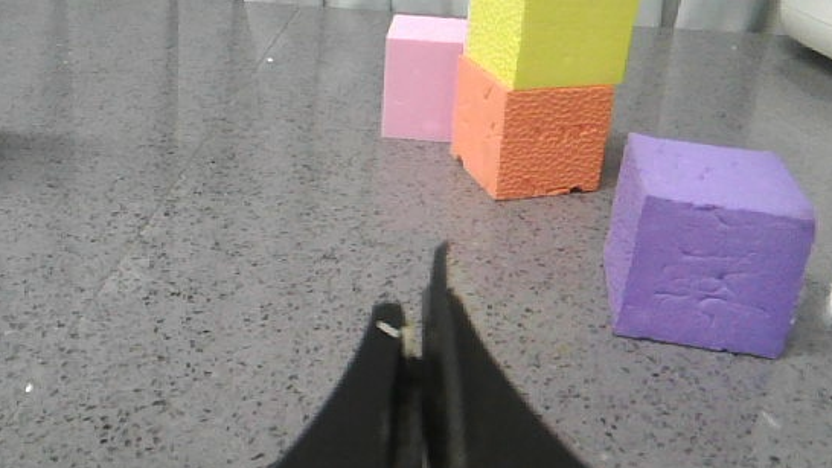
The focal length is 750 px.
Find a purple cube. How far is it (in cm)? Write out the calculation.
Location: (712, 226)
Opposite edges: (610, 230), (806, 260)
Apparent span = √((806 - 610)² + (260 - 230)²) = 198 px
True span ≈ 7.1 cm
Depth = focal length × true span / apparent span = 750 × 7.1 / 198 = 26.9 cm
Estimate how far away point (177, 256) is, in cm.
31.4
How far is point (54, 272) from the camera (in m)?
0.30
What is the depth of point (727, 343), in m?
0.27
